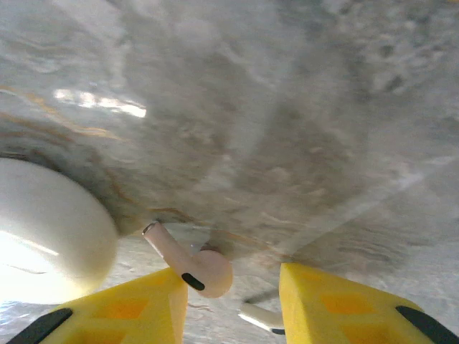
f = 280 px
the pinkish earbud seen at x=204, y=271 separation from fingertips - 14 millimeters
